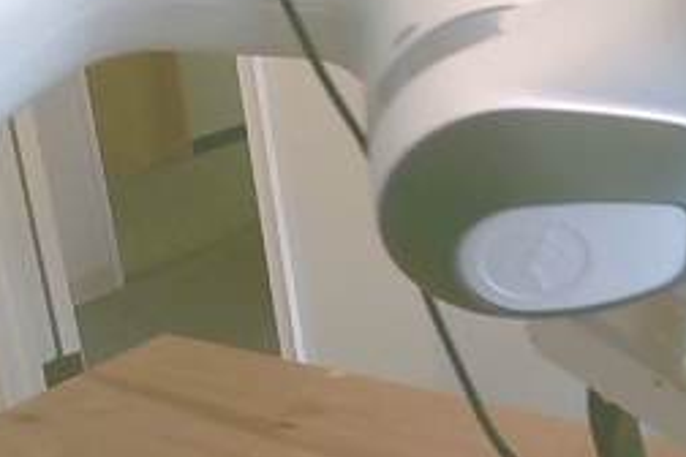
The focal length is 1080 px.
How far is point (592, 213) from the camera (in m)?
0.33
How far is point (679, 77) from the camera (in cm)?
31.9
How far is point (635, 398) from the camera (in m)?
0.49
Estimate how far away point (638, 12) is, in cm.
32.1
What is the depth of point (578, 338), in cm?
50.3
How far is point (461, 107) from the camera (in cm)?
33.3
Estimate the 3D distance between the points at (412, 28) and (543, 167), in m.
0.09
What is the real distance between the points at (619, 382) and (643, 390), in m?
0.01
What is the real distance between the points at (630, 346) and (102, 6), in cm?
26.8
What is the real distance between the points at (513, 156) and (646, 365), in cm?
19.3
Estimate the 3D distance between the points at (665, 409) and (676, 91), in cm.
20.6
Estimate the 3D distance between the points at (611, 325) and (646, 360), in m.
0.02
